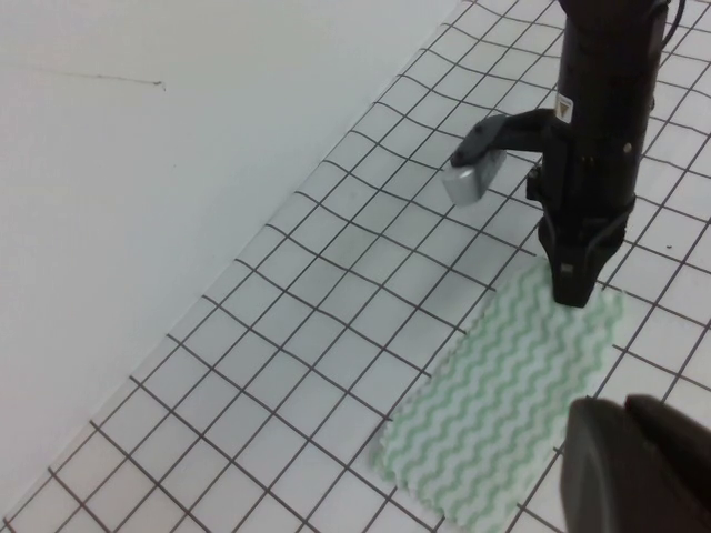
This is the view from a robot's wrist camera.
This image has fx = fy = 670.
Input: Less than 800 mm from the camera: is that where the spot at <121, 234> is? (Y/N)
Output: Y.
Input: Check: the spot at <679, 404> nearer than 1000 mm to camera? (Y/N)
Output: Y.
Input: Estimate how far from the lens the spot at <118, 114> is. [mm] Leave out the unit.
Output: 491
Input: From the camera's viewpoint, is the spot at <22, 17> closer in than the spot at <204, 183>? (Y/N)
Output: Y.
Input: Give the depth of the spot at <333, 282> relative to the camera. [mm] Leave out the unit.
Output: 633
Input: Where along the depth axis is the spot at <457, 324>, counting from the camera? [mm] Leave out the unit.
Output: 574
